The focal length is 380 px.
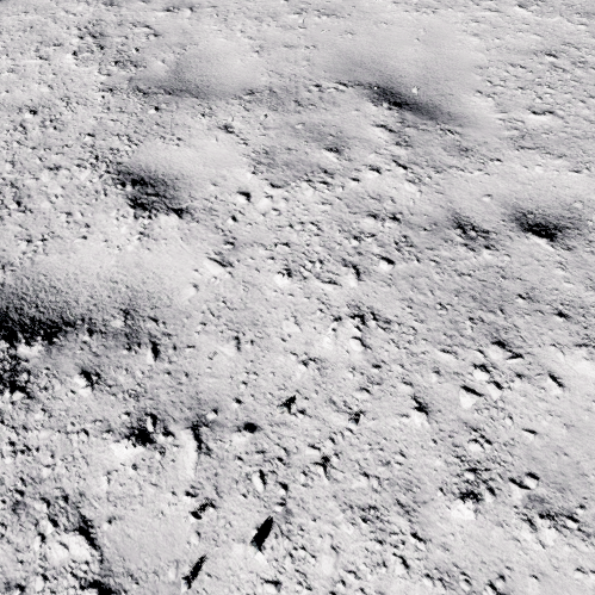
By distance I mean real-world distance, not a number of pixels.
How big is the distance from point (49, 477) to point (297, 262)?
1470 mm

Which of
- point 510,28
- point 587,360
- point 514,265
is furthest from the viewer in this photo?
point 510,28

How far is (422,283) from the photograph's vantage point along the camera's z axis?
78.7 inches

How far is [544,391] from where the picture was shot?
1.70 meters

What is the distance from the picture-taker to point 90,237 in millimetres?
2120

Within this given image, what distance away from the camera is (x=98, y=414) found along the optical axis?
1.56 metres

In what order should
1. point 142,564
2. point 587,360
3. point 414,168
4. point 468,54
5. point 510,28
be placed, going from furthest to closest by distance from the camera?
point 510,28 > point 468,54 > point 414,168 > point 587,360 > point 142,564

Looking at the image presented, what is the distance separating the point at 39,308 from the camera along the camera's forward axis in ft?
6.06

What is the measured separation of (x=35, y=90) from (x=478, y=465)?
3974mm

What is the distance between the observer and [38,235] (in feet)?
6.96

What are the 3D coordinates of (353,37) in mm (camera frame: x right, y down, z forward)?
(477, -2281, 3451)

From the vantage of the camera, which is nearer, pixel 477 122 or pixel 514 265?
pixel 514 265

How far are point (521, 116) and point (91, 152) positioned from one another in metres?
3.00

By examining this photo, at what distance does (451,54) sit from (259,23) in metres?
1.75

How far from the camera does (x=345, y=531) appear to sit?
1388 mm

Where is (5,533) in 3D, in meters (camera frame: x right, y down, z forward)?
(-1.09, 0.88, 1.32)

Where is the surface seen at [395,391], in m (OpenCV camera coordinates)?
(0.41, 0.41, 1.68)

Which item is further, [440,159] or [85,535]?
[440,159]

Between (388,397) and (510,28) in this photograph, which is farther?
(510,28)

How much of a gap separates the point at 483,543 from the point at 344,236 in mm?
1491

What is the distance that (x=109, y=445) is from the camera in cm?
150

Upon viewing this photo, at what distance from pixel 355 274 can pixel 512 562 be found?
1301 mm

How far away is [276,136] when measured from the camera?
266 centimetres
